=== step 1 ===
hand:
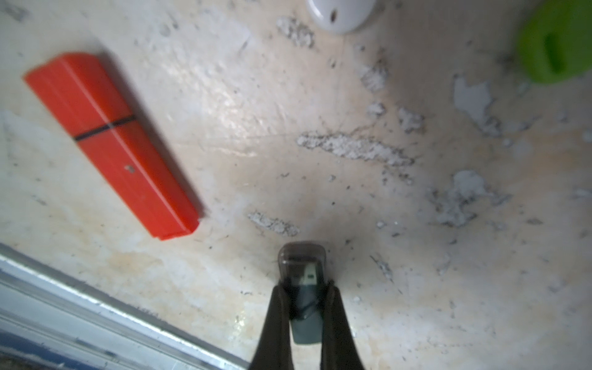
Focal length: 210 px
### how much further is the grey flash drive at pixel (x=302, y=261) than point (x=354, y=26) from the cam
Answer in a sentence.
Relative to point (x=354, y=26), the grey flash drive at pixel (x=302, y=261) is further back by 3.2 centimeters.

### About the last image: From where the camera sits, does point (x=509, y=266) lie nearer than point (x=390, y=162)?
No.

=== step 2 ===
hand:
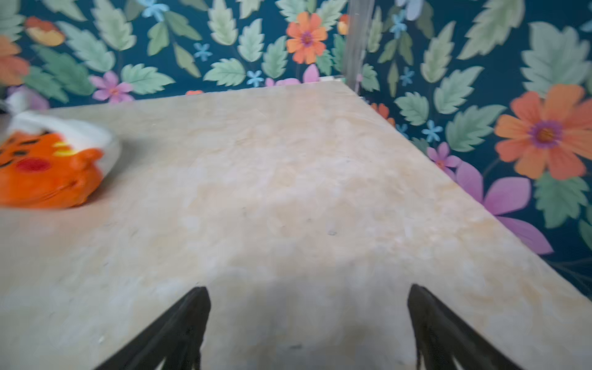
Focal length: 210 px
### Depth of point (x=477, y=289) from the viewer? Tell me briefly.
Along the camera's viewing axis, point (x=477, y=289) is 16.7 centimeters out.

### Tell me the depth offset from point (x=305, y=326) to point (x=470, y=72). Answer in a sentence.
Subtracting the depth of point (x=305, y=326) from that of point (x=470, y=72) gives 11.4 centimeters.

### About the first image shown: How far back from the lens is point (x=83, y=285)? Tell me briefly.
The distance from the camera to point (x=83, y=285) is 9.6 centimeters.

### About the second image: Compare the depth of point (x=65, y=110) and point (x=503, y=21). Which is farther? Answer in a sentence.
Of the pair point (x=65, y=110) and point (x=503, y=21), the one farther out is point (x=65, y=110).

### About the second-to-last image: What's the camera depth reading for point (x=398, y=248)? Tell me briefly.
The camera depth at point (x=398, y=248) is 8.3 centimeters.

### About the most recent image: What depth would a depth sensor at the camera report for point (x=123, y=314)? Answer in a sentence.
From where the picture was taken, point (x=123, y=314) is about 14.8 centimeters away.

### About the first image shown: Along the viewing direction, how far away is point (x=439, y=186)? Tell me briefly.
Point (x=439, y=186) lies at roughly 7.0 centimeters from the camera.

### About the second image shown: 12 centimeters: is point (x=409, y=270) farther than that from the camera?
Yes.

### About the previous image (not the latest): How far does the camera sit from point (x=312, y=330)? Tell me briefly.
The depth of point (x=312, y=330) is 6.8 centimeters.

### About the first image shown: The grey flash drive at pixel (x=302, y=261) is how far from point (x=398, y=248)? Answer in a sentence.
As the crow flies, point (x=398, y=248) to the grey flash drive at pixel (x=302, y=261) is 3.9 centimeters.

